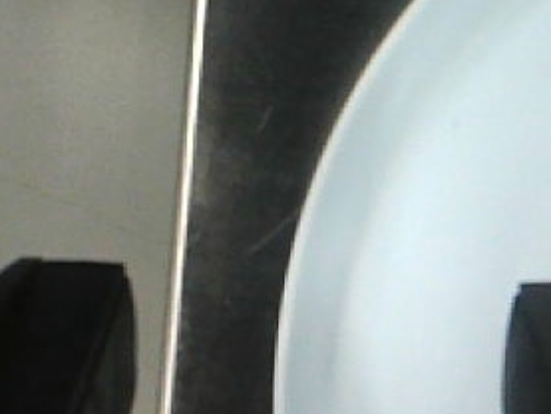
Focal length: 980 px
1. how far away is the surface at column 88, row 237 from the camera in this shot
Around 1.024 m
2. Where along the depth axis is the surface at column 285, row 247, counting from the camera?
Around 0.170 m
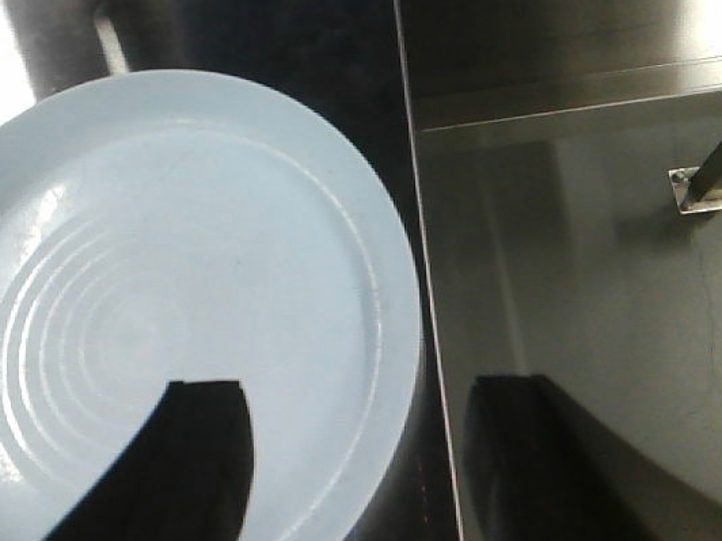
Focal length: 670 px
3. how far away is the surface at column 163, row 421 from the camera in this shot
Around 0.097 m
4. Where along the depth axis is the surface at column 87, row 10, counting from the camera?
Around 0.278 m
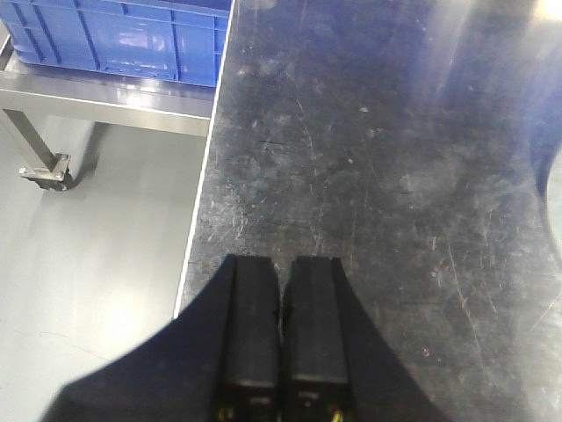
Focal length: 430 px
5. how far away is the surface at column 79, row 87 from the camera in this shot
Around 0.754 m
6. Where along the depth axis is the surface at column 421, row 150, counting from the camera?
Around 0.271 m
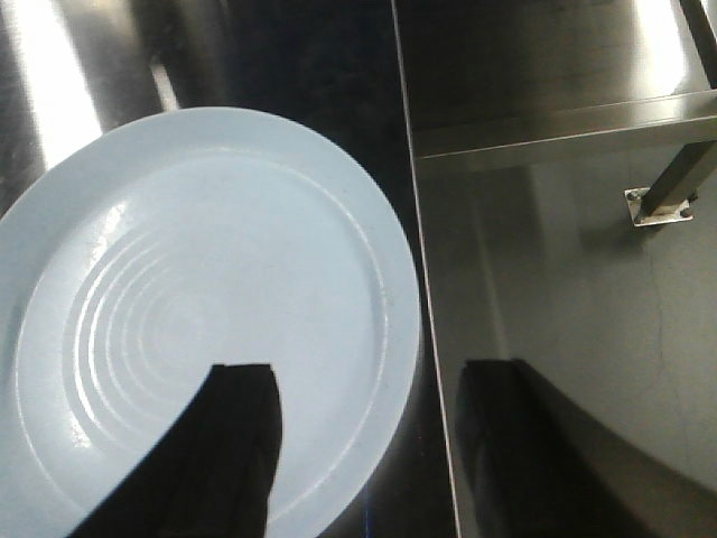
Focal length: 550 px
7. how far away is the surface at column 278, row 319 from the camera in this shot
Around 0.220 m
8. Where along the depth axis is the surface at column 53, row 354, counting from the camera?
Around 0.227 m
